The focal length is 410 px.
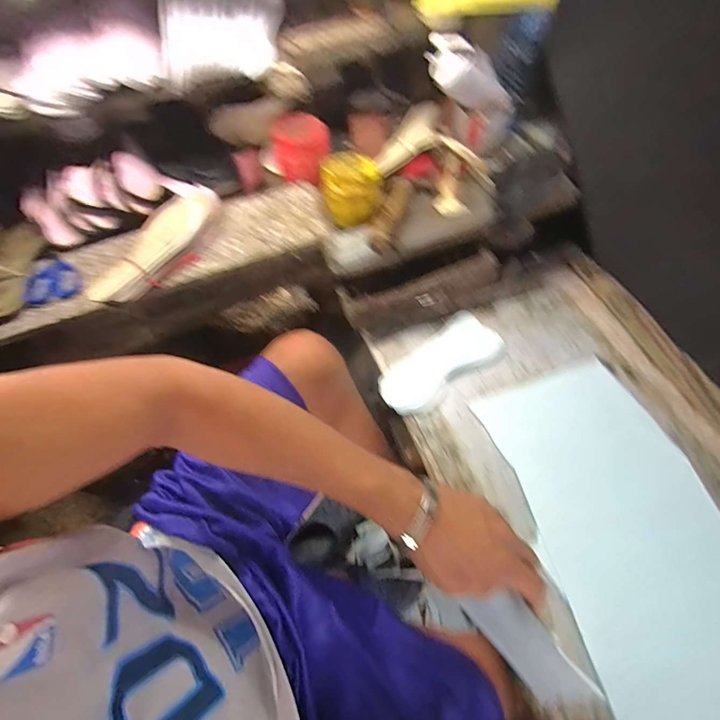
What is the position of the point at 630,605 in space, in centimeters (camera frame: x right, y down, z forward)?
(41.1, 37.2, 61.5)

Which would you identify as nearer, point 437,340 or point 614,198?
point 437,340

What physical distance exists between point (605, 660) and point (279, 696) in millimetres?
479

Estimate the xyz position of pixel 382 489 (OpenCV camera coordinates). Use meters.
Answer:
(0.019, 0.112, 0.351)

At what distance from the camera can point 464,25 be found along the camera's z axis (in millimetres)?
678

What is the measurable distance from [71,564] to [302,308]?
21.36 inches

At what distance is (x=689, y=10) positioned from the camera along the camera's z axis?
0.684m

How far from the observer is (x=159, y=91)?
67.6 centimetres

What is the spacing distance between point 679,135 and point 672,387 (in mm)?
526

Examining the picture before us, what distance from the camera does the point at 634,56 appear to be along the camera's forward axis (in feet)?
2.427

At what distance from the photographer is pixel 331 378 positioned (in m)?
0.578

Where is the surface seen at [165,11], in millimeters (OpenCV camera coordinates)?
(-311, -557, 648)

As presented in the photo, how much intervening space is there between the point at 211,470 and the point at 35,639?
0.976 ft

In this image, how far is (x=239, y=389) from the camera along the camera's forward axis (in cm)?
34.2

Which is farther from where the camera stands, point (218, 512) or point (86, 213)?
point (86, 213)

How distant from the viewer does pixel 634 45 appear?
0.728m

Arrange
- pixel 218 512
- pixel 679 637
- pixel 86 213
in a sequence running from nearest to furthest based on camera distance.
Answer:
pixel 218 512, pixel 679 637, pixel 86 213

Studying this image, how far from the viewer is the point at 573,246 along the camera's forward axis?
89.0cm

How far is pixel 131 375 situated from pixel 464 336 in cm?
58.3

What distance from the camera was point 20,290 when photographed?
0.669m

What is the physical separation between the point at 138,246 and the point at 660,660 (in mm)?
1002

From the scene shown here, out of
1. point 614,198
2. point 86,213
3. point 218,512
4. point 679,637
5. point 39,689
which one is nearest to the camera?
point 39,689

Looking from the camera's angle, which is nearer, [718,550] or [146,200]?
[718,550]
